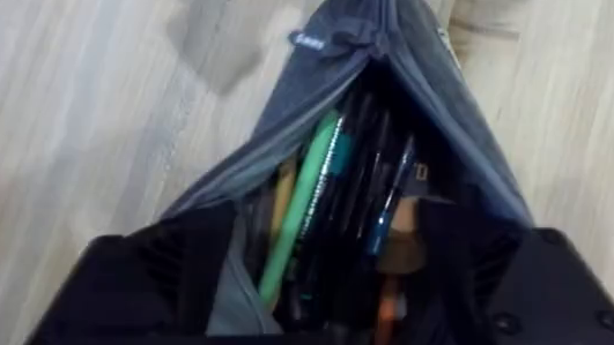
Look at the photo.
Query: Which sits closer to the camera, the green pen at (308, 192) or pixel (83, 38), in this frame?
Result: the green pen at (308, 192)
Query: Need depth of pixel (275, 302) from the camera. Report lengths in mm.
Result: about 235 mm
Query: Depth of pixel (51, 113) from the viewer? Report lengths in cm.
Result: about 26.9 cm
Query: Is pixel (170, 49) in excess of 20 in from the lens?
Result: no
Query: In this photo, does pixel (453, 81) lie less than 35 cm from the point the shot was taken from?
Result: yes
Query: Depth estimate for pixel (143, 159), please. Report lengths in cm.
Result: about 26.5 cm
